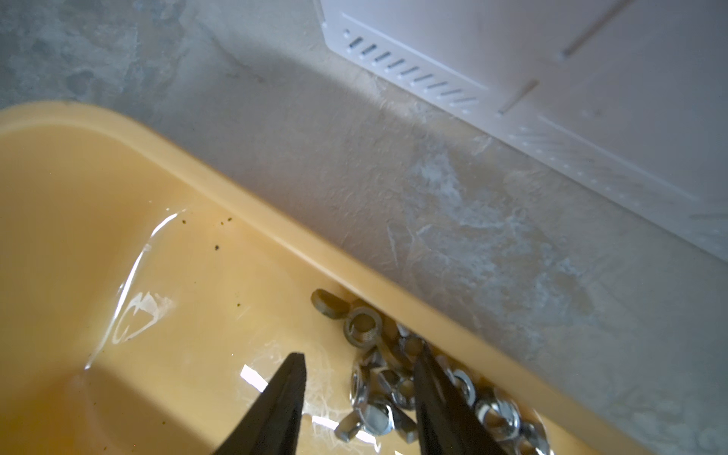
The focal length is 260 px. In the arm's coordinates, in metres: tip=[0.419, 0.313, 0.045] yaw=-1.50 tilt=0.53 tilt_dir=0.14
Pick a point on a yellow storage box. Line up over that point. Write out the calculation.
Yellow storage box: pixel (98, 189)
Going straight down, the gripper lands at: (362, 351)
Offset right in the image ≈ -0.100 m
Offset up in the image ≈ 0.062 m
Image right, in the arm's axes = (cos(yaw), sin(yaw)) = (cos(-1.50), sin(-1.50)) = (0.071, -0.997)
Image up, in the arm's axes = (-sin(yaw), cos(yaw)) = (0.997, 0.071)
Move = offset right × image right + offset up × image up = -0.100 × (0.071, -0.997) + 0.062 × (0.997, 0.071) = (0.055, 0.104) m
New position = tip + move = (0.419, 0.313) + (0.055, 0.104) = (0.474, 0.417) m
Length of the move = √(0.055² + 0.104²) = 0.118 m
Already lined up (within 0.02 m)? 0.118 ≥ 0.02, so no
